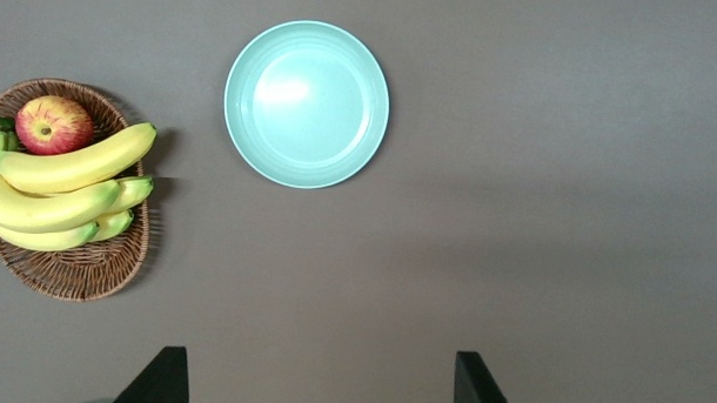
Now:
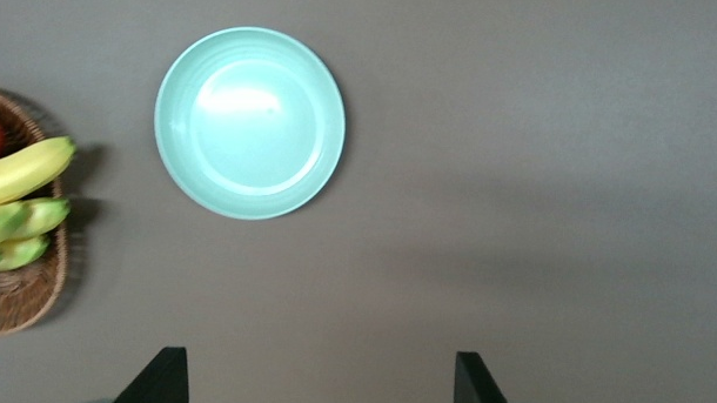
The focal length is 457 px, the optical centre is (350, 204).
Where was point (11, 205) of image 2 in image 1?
[107, 182]
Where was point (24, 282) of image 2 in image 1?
[110, 253]
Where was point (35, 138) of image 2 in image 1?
[122, 124]
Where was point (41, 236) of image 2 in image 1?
[129, 210]
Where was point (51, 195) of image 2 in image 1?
[136, 174]
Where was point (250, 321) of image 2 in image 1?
[308, 281]
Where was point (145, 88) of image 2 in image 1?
[211, 78]
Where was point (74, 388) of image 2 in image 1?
[154, 347]
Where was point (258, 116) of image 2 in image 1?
[311, 99]
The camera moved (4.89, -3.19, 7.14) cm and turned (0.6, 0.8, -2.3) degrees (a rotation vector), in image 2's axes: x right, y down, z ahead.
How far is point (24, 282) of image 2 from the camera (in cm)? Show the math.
Same point in image 1: (110, 253)
Lens distortion: small
Corrected for the turn = (110, 253) rotated by (-0.6, -0.8, 2.3) degrees = (100, 248)
Shift in x = 100 - 24 = 76 px
Pixels from centre = 100 - 350 = -250 px
Depth = (focal length * move right - pixels from centre * move ahead) / shift = (457 * 4.89 - (-250) * 7.14) / 76 = (2234.73 - (-1785)) / 76 = 4019.73 / 76 = 52.9 cm
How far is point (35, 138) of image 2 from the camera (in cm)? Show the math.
Same point in image 1: (122, 124)
Lens distortion: small
Corrected for the turn = (122, 124) rotated by (-0.6, -0.8, 2.3) degrees = (118, 119)
Shift in x = 118 - 35 = 83 px
Pixels from centre = 118 - 350 = -232 px
Depth = (focal length * move right - pixels from centre * move ahead) / shift = (457 * 4.89 - (-232) * 7.14) / 83 = (2234.73 - (-1656.48)) / 83 = 3891.21 / 83 = 46.9 cm
